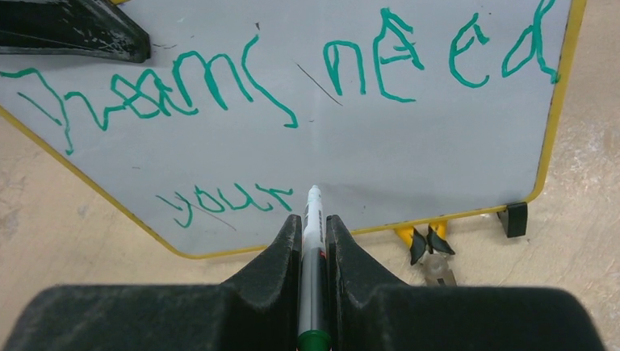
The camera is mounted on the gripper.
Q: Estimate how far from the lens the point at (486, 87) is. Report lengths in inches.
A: Looks like 7.0 in.
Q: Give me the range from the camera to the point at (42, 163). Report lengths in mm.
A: 458 mm.
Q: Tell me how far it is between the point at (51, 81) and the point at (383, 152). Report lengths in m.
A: Best guess: 0.184 m.
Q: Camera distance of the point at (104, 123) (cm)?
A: About 20.6 cm from the camera.
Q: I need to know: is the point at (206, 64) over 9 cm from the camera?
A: yes
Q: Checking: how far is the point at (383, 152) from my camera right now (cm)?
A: Estimated at 21.1 cm.
